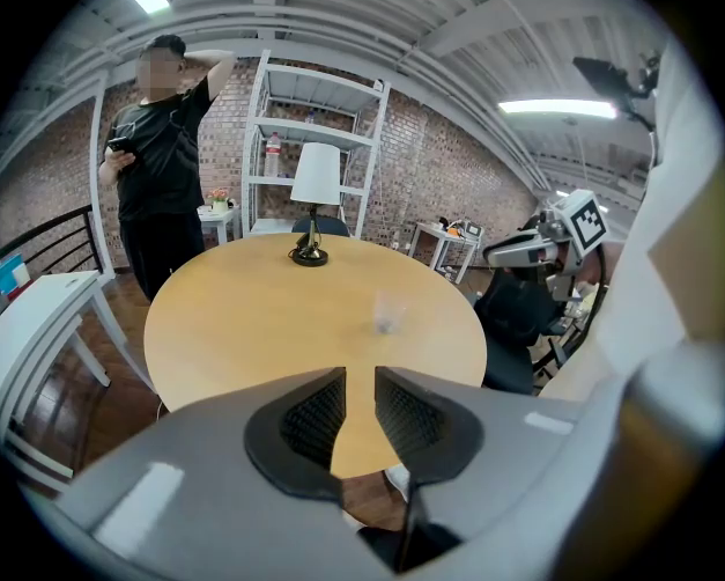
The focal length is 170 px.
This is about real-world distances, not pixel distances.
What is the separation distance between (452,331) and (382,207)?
2087mm

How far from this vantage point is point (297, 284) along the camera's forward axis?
1.546 feet

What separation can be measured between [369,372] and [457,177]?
10.280 feet

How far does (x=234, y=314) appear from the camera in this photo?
0.32 metres

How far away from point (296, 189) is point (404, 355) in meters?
0.52

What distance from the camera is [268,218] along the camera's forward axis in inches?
65.19

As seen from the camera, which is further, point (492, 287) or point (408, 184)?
point (408, 184)

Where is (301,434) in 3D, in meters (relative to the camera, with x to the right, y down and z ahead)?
(-0.029, 0.069, 0.067)

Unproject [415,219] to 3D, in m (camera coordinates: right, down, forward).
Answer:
(0.789, -1.053, 2.411)

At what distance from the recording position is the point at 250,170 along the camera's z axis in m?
1.26

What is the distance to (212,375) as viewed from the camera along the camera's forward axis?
0.670 ft

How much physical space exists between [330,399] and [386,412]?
0.04 m

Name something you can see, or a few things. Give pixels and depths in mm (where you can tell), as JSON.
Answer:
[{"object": "person", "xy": [165, 167]}, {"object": "cup", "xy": [390, 314], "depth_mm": 345}]

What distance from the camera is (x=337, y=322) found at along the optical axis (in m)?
0.38

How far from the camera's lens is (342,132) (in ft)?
3.28

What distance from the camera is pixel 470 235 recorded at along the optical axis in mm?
2298

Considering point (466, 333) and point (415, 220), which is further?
point (415, 220)

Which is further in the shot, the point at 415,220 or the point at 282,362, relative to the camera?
the point at 415,220
